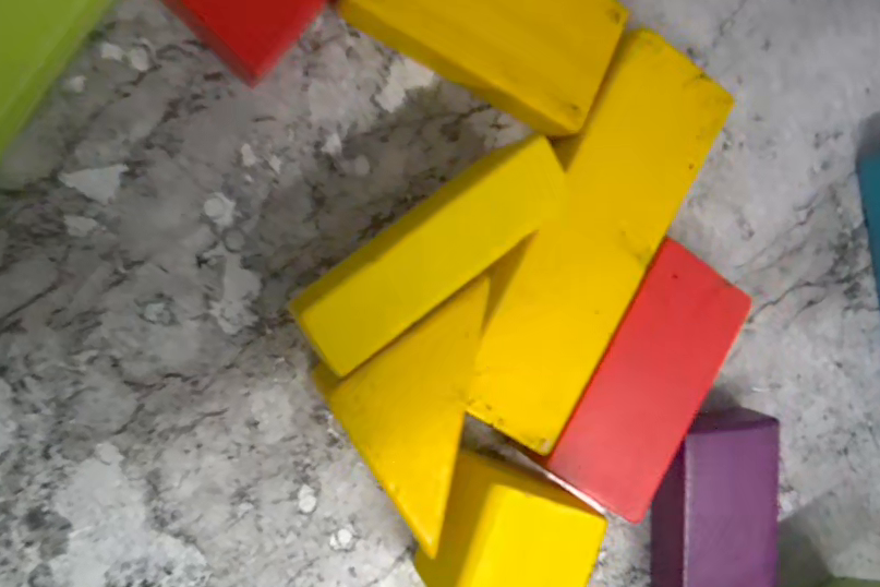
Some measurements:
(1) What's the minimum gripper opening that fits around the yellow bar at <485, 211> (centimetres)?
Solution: around 1.7 centimetres
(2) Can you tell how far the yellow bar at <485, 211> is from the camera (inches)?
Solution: around 5.6 inches
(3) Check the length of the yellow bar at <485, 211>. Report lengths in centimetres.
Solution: around 5.9 centimetres
